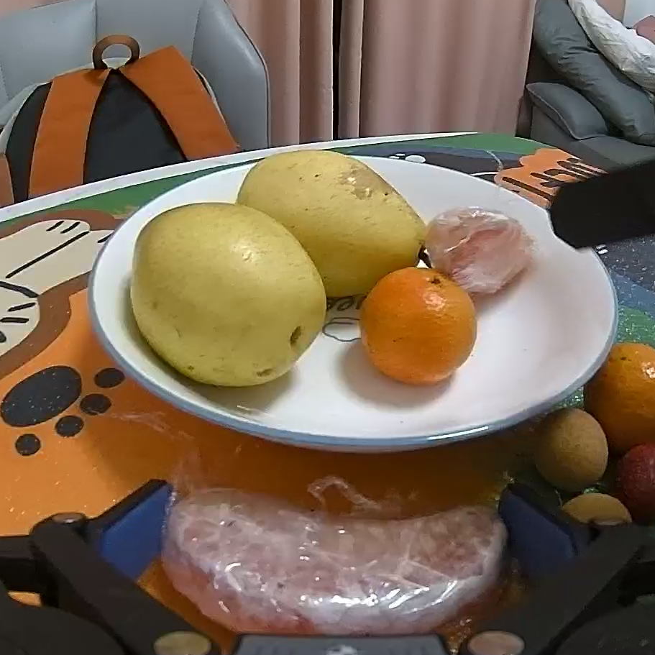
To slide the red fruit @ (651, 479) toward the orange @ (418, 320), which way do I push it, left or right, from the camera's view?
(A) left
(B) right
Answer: A
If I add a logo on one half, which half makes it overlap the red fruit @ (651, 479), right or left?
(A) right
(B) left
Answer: A
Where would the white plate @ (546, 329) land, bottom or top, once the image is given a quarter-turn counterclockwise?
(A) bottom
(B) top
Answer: B
